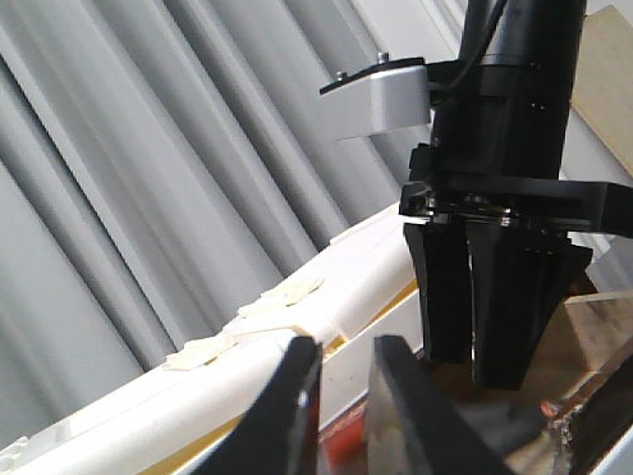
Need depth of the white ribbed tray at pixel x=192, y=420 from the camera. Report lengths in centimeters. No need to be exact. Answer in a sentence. The white ribbed tray at pixel x=192, y=420 has a depth from the camera of 31 cm.
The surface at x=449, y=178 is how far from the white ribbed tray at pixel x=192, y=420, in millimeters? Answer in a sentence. The direct distance between the white ribbed tray at pixel x=192, y=420 and the surface at x=449, y=178 works out to 167 mm.
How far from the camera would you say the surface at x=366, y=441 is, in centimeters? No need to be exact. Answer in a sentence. Seen from the camera, the surface at x=366, y=441 lies at a depth of 32 cm.
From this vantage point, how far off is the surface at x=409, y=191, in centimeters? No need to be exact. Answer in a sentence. Measured from the camera, the surface at x=409, y=191 is 30 cm away.
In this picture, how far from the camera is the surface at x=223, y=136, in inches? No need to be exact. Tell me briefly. The depth of the surface at x=223, y=136 is 37 in.
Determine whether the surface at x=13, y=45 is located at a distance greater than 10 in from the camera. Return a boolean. True
